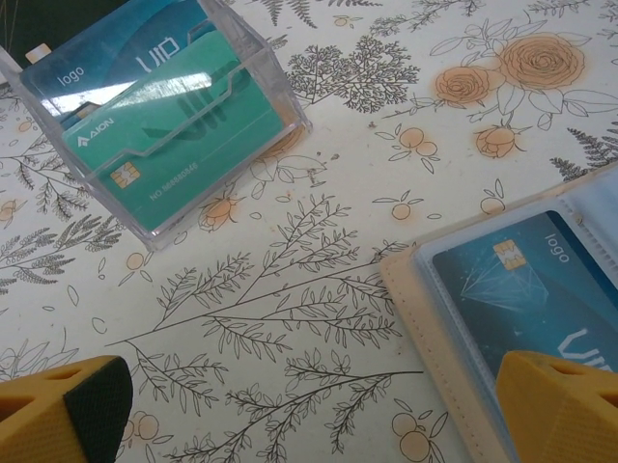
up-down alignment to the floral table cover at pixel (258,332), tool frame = Down: 0.037 metres
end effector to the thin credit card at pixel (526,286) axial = 0.049 metres
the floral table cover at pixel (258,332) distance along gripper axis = 0.059 metres
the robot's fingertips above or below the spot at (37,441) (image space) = Above
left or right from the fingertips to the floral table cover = Left
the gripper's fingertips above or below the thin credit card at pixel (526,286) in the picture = Below
